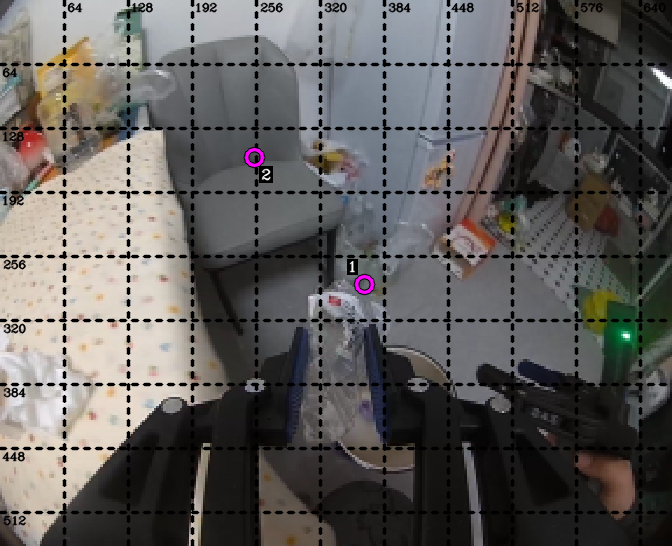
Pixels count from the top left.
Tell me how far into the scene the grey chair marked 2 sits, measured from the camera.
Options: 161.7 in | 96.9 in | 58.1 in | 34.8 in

34.8 in

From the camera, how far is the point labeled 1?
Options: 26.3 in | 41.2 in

41.2 in

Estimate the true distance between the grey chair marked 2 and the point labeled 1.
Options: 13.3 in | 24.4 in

24.4 in

